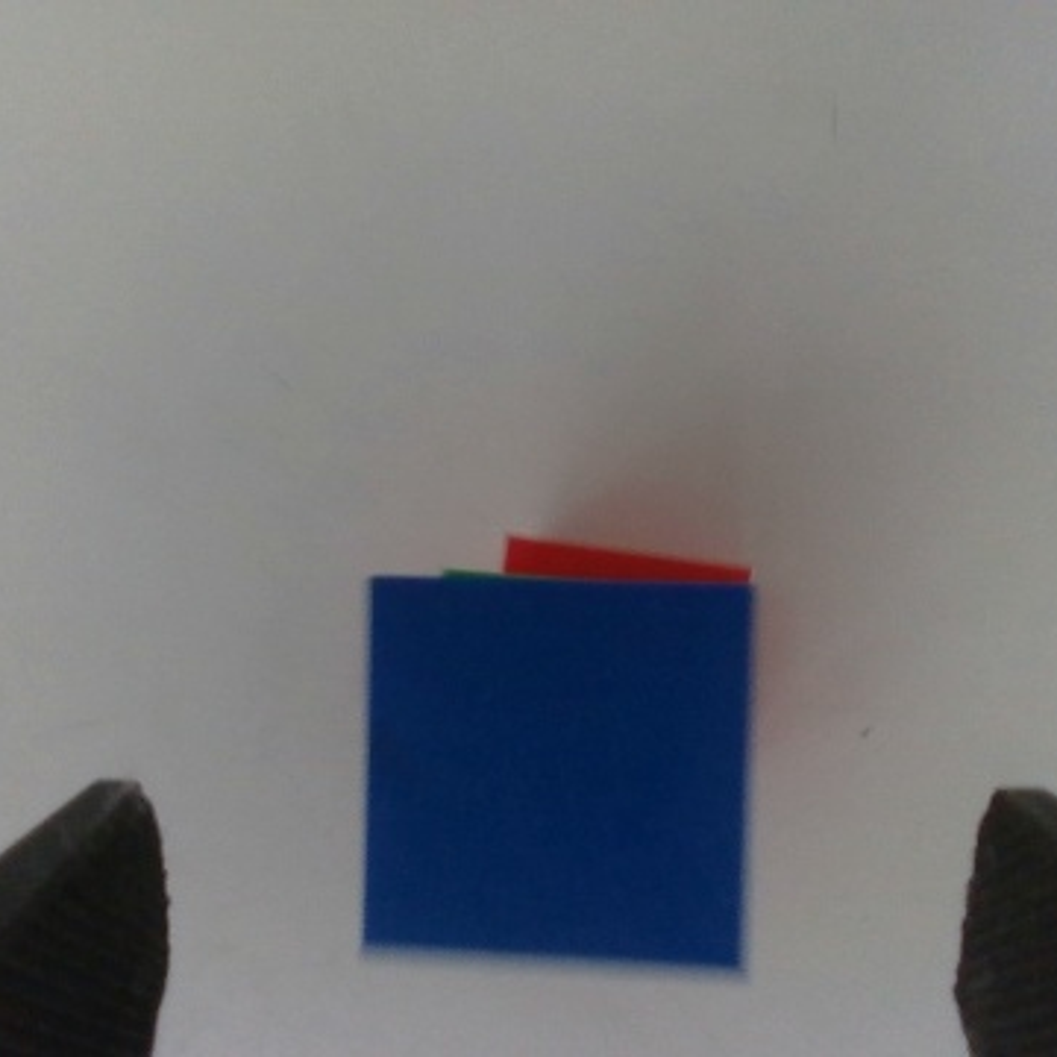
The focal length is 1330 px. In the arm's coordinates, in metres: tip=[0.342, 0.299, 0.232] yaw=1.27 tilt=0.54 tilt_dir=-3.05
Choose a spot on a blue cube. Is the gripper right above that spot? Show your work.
Blue cube: at (562, 770)
Where the gripper would land: (646, 820)
Gap right in the image ~ -0.012 m
Gap up in the image ~ 0.007 m
Image right, in the arm's axes = (cos(yaw), sin(yaw)) = (cos(1.27), sin(1.27)) = (0.296, 0.955)
Image up, in the arm's axes = (-sin(yaw), cos(yaw)) = (-0.955, 0.296)
Move = gap right * image right + gap up * image up = -0.012 * (0.296, 0.955) + 0.007 * (-0.955, 0.296) = (-0.010, -0.009) m
Goal = tip + move = (0.342, 0.299) + (-0.010, -0.009) = (0.332, 0.290) m
Length of the move = sqrt((-0.010)**2 + (-0.009)**2) = 0.013 m
Lined up (within 0.02 m)? 0.013 < 0.02, so yes
